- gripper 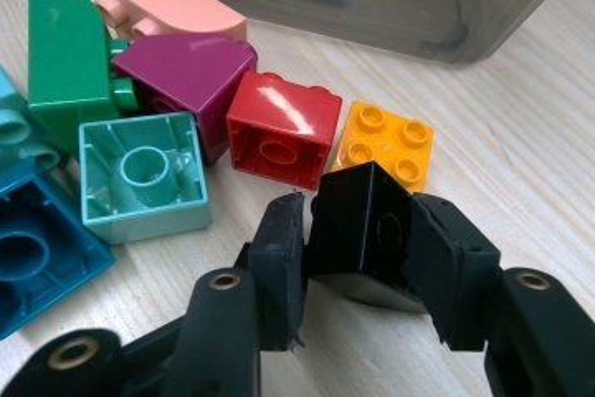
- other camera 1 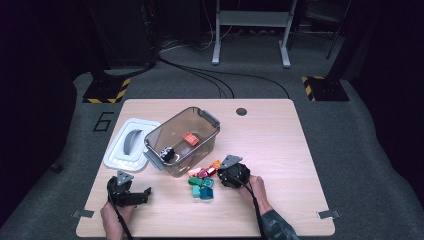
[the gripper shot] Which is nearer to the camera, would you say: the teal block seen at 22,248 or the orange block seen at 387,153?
teal block
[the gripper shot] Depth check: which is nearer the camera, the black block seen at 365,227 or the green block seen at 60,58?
black block
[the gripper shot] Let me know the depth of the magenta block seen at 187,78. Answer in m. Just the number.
0.107
